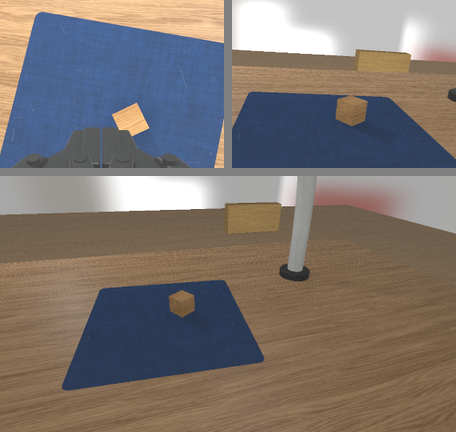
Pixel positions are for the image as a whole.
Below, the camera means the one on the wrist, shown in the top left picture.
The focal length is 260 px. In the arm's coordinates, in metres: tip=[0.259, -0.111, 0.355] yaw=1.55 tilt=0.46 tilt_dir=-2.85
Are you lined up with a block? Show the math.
Block: pixel (131, 119)
Spot straight below the gripper: (129, 123)
Offset right in the picture ~ 0.003 m
Offset up in the picture ~ 0.005 m
Picture right, in the arm's axes = (cos(yaw), sin(yaw)) = (cos(1.55), sin(1.55)) = (0.021, 1.000)
Picture up, in the arm's axes = (-sin(yaw), cos(yaw)) = (-1.000, 0.021)
Move = offset right * picture right + offset up * picture up = 0.003 * (0.021, 1.000) + 0.005 * (-1.000, 0.021) = (-0.005, 0.003) m
Target = tip + move = (0.259, -0.111) + (-0.005, 0.003) = (0.254, -0.108) m
Distance to move = sqrt((-0.005)**2 + 0.003**2) = 0.006 m
Lined up (within 0.02 m)? 0.006 < 0.02, so yes
